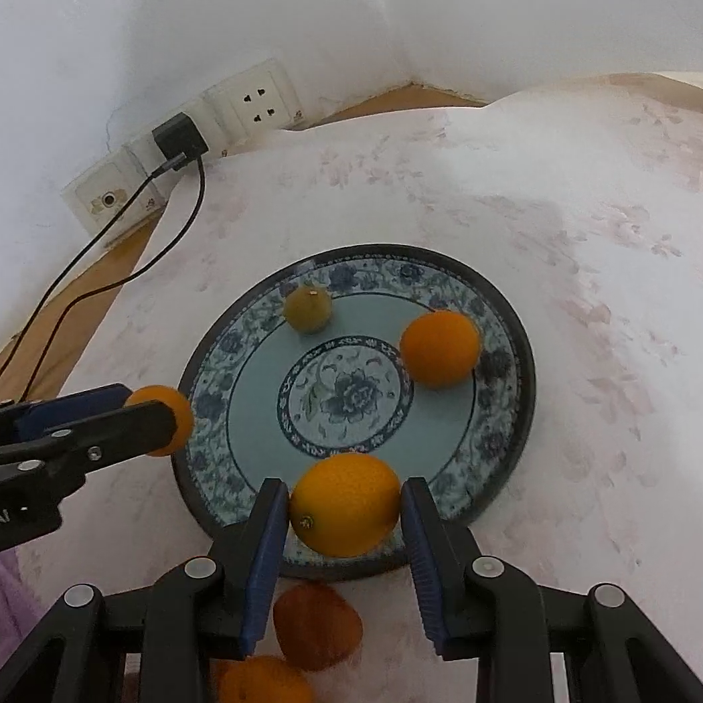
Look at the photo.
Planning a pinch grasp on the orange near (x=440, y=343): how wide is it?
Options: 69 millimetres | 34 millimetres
34 millimetres
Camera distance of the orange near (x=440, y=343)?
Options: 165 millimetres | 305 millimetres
165 millimetres
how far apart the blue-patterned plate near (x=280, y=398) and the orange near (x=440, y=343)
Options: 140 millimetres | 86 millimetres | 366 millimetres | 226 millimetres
86 millimetres
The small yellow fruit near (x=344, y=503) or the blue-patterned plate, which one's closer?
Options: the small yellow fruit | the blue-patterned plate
the small yellow fruit
